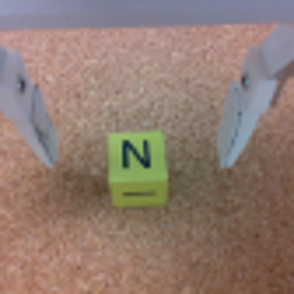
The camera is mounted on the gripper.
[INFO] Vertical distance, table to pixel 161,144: 1.5 in
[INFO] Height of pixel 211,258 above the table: 0.0 in
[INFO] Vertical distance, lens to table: 8.7 in
